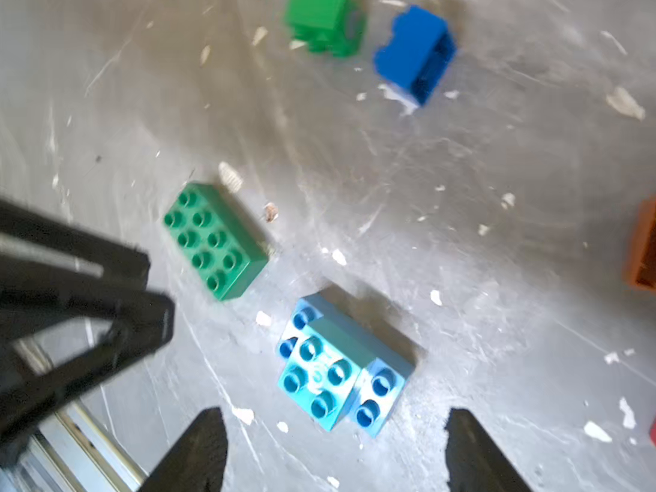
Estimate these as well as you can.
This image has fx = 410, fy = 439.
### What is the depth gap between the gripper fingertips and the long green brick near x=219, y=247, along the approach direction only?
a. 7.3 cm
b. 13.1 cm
b

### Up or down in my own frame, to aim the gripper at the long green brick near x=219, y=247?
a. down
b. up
a

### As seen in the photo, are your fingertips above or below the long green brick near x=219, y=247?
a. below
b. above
a

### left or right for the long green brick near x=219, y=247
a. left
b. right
a

